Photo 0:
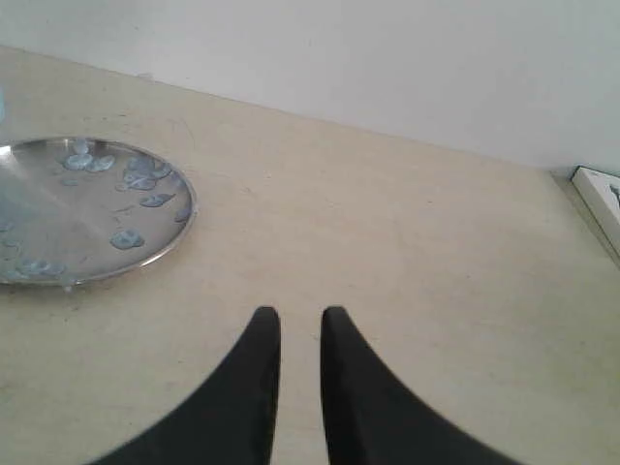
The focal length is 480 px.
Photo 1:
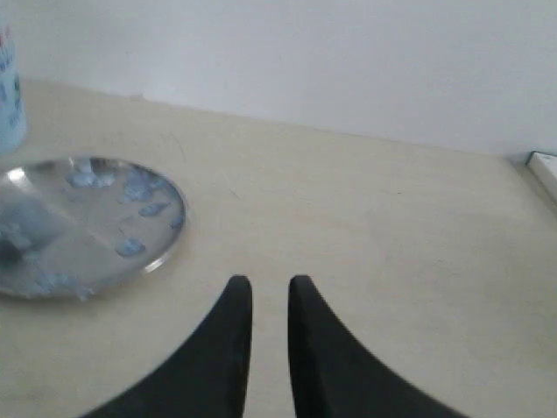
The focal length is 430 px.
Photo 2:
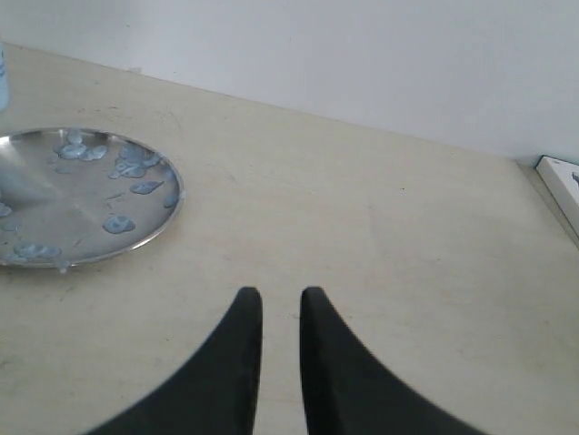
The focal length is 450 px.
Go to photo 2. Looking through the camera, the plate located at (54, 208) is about 0.38 m away.
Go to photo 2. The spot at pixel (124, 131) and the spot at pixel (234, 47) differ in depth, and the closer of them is the spot at pixel (124, 131).
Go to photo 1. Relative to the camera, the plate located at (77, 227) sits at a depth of 0.41 m.
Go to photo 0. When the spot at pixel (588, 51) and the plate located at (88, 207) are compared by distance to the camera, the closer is the plate located at (88, 207).
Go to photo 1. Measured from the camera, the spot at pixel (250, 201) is 0.49 m away.
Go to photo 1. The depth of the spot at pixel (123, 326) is 0.33 m.
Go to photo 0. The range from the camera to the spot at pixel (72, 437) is 0.26 m.
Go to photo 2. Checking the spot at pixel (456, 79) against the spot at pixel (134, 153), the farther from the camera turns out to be the spot at pixel (456, 79).
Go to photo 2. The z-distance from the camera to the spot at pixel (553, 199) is 0.61 m.
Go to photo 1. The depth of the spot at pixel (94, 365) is 0.31 m.
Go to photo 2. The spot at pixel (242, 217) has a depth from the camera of 0.43 m.
